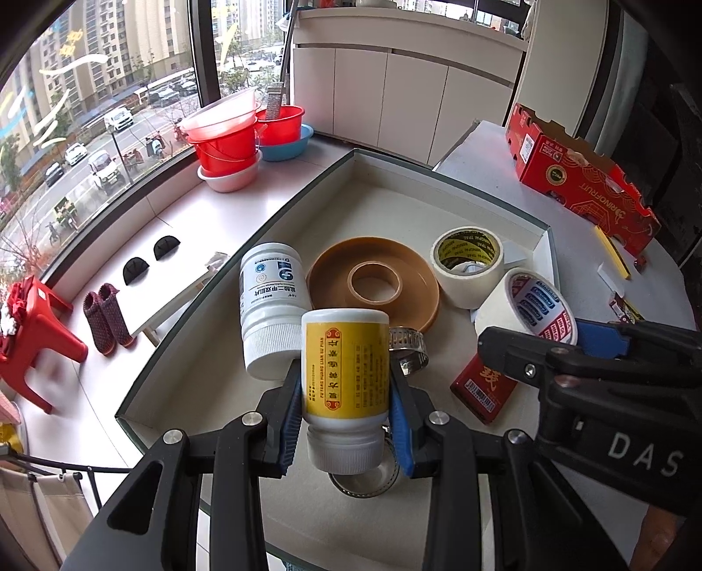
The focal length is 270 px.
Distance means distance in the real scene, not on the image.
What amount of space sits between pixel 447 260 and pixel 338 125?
1461mm

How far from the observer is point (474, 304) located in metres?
0.155

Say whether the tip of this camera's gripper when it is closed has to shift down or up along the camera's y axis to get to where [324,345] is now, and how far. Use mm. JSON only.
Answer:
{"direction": "up", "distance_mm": 19}

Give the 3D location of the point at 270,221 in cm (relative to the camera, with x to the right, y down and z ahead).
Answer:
(-4.9, -5.2, 16.9)

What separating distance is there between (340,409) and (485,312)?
3.26 inches

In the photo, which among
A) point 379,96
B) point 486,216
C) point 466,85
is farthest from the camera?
point 379,96

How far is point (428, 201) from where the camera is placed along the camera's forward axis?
9.54 inches

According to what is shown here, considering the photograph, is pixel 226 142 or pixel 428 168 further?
pixel 428 168

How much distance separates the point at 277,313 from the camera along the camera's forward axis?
122 millimetres

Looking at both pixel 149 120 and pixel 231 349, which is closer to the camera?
pixel 231 349

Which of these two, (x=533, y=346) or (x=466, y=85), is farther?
(x=466, y=85)

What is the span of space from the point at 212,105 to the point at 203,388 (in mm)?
1299

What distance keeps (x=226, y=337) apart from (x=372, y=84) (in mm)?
1362

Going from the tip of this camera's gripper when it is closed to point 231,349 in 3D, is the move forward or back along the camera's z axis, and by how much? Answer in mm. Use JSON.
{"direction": "forward", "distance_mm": 20}

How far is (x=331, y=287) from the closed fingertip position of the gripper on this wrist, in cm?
5.7

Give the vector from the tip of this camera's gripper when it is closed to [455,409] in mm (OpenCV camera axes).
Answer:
(64, 28, 6)

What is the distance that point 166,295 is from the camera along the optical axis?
58.2 centimetres

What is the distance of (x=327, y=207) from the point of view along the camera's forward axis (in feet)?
0.746

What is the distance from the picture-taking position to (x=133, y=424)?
0.097 meters

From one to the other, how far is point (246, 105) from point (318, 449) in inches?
48.27

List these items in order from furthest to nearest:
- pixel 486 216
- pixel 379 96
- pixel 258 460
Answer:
pixel 379 96 → pixel 486 216 → pixel 258 460

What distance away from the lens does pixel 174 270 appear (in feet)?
2.049

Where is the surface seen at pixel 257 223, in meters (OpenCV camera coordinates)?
(-0.347, -0.305, 1.010)

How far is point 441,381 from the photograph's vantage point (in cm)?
14.6

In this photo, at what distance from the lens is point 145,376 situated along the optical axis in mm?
106

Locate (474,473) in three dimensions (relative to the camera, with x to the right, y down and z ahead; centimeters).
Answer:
(3.4, 4.5, 5.3)

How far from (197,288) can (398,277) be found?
0.638m
